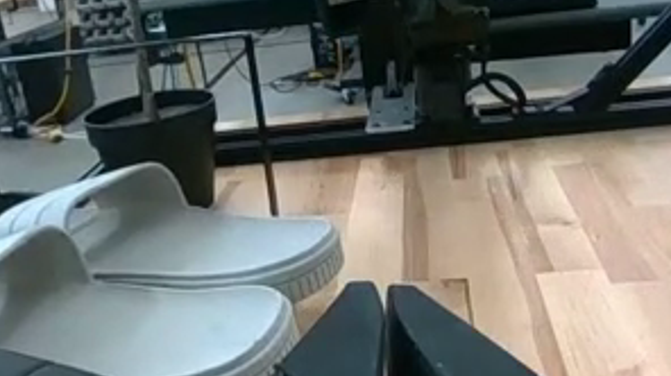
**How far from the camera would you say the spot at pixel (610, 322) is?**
35.6 centimeters

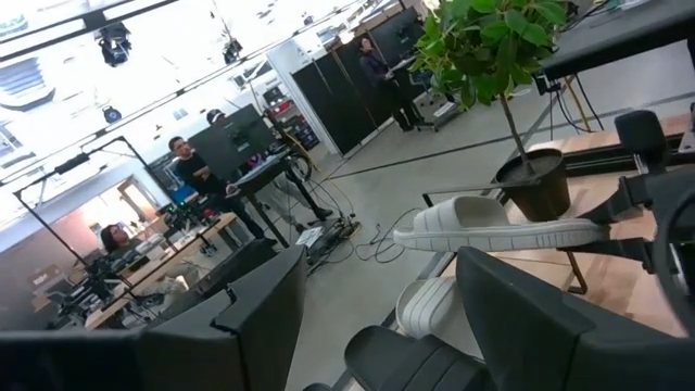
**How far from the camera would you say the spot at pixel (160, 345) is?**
3.8 centimeters

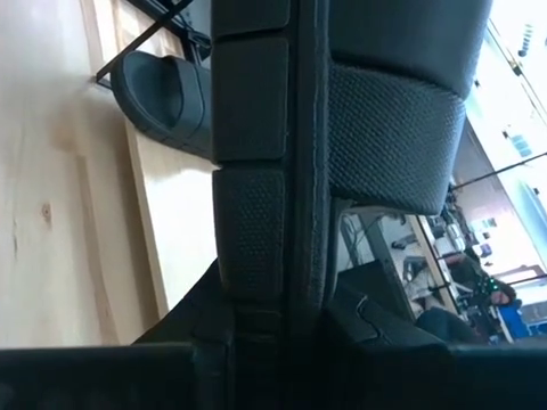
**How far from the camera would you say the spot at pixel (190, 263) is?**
37.5 centimeters

